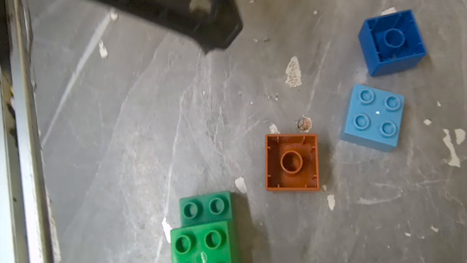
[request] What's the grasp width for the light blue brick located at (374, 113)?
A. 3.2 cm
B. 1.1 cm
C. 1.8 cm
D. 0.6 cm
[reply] A. 3.2 cm
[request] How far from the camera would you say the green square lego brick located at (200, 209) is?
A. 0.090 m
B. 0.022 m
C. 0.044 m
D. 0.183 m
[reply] D. 0.183 m
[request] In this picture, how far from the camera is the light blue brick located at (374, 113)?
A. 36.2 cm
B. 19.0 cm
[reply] B. 19.0 cm
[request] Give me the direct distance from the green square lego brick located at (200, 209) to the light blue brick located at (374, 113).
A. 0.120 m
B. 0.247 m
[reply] A. 0.120 m
